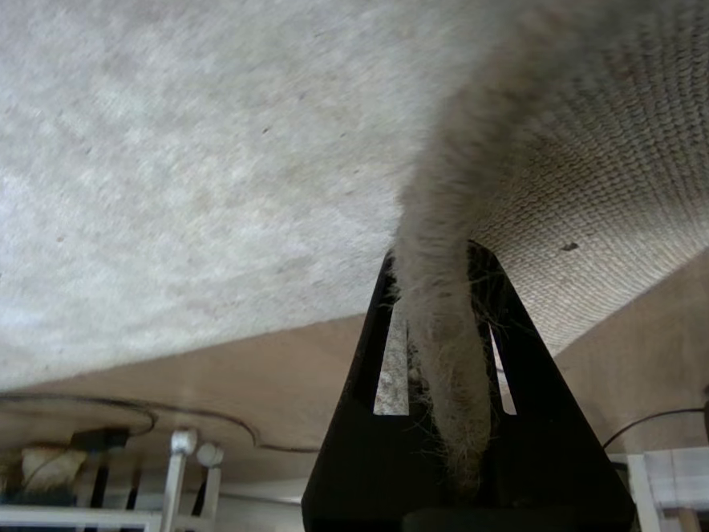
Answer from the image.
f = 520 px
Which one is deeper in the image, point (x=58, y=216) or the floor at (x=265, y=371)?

floor at (x=265, y=371)

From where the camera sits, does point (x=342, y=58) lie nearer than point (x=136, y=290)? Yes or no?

yes

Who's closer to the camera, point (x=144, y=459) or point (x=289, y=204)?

point (x=289, y=204)

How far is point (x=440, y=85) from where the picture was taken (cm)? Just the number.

26.3

